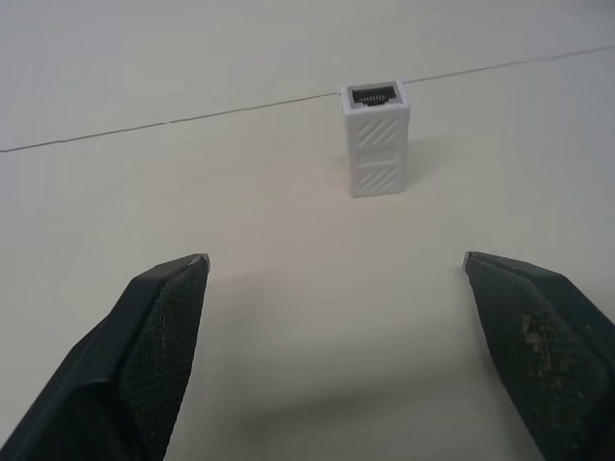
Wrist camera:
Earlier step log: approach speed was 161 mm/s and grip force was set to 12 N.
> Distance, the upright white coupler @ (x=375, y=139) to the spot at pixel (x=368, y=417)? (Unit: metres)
0.07m.
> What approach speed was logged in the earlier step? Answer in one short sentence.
The approach speed logged was 161 mm/s.
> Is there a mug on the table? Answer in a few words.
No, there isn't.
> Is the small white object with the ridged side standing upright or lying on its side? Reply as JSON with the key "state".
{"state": "upright"}
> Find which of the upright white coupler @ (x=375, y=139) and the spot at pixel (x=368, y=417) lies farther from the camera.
The upright white coupler @ (x=375, y=139).
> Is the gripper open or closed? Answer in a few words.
It is open.
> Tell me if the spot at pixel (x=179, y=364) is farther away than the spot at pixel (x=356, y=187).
No.
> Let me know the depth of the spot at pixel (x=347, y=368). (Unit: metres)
0.09m.
